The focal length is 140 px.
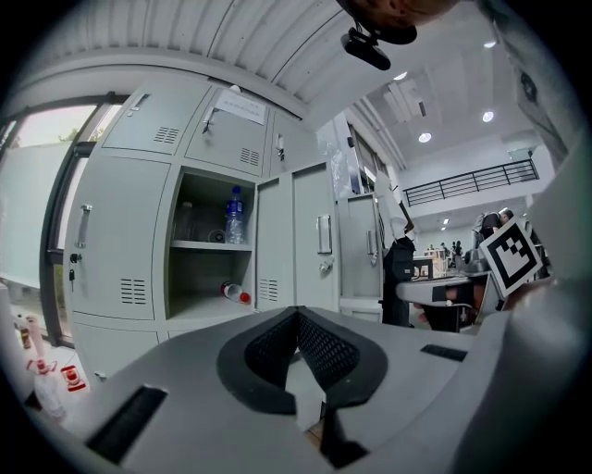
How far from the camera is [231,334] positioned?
65 millimetres

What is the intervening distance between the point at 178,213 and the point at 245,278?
378mm

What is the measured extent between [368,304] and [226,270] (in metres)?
0.684

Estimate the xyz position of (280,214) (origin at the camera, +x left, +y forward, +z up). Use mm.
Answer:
(41, 393, 69)

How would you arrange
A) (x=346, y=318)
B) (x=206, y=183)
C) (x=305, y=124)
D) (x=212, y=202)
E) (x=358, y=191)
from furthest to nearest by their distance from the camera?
(x=358, y=191)
(x=305, y=124)
(x=212, y=202)
(x=206, y=183)
(x=346, y=318)

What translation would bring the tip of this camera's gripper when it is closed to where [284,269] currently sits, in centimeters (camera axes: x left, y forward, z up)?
(3.6, 25.3, -3.0)

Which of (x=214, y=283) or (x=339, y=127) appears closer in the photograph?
(x=214, y=283)

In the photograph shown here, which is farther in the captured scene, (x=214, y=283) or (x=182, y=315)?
(x=214, y=283)

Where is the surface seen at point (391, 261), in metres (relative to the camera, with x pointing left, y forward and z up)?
(-0.856, 1.088, -0.204)

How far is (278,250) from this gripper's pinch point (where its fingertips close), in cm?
27.8

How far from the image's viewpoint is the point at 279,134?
1.813 ft

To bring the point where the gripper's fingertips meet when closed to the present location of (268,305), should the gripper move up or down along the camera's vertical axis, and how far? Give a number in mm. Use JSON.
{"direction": "down", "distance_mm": 146}

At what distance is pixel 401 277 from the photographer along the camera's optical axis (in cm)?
103.6

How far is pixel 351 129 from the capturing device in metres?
3.311

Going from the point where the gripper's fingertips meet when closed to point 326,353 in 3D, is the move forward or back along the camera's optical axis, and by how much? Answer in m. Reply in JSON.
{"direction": "back", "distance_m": 0.040}

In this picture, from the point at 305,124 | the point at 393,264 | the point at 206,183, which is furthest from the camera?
the point at 305,124

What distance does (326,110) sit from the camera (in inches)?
47.94

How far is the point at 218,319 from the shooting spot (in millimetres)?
323

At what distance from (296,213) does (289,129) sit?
20.94 inches

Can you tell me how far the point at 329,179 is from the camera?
32.6cm

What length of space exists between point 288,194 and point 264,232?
0.139 metres

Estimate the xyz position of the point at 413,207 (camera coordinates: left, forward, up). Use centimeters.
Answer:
(-513.4, 490.6, 133.0)

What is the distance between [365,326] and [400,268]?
1352 millimetres

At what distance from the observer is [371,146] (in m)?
4.229

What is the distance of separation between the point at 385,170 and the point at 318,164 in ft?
21.618

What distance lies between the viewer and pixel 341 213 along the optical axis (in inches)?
22.36
